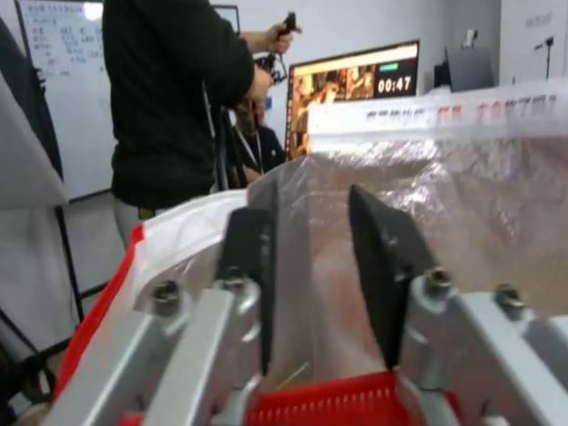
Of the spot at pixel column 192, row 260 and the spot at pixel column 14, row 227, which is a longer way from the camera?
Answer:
spot at pixel column 14, row 227
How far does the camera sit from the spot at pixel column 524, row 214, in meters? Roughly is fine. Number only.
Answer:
0.3
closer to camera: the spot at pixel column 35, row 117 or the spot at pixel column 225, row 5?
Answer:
spot at pixel column 35, row 117
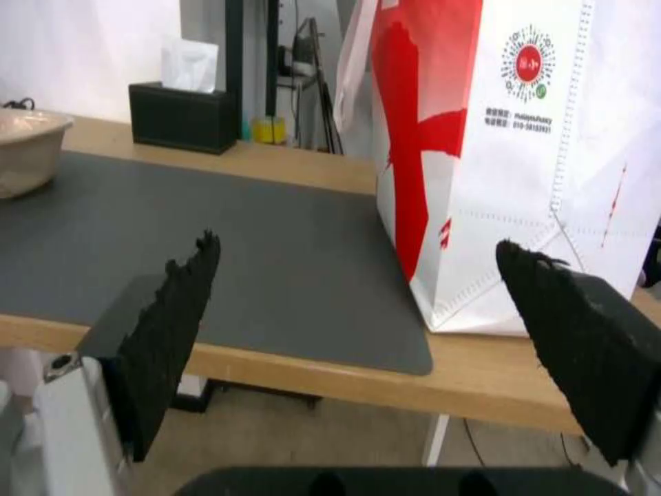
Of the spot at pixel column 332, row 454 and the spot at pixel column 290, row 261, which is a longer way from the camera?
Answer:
spot at pixel column 332, row 454
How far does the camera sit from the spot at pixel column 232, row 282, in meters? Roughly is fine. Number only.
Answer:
0.4
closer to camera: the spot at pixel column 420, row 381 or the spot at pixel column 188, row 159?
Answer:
spot at pixel column 420, row 381
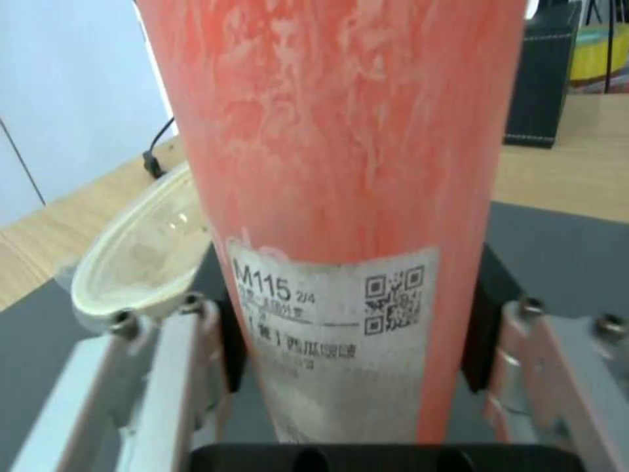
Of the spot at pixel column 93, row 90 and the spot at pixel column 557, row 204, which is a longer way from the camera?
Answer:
spot at pixel column 93, row 90
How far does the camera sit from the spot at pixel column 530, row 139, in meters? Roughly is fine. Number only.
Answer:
0.3
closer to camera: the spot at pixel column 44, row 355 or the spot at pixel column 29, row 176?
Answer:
spot at pixel column 44, row 355
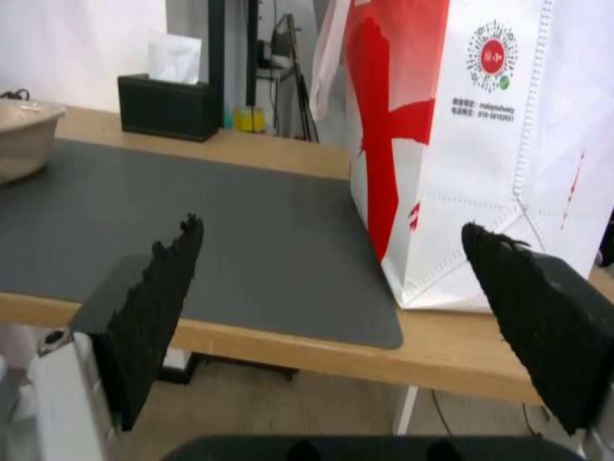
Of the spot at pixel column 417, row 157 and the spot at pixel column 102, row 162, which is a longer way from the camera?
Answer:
spot at pixel column 102, row 162
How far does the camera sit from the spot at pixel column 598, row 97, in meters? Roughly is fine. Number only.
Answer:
0.3
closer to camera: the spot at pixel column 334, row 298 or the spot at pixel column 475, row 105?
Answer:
spot at pixel column 475, row 105
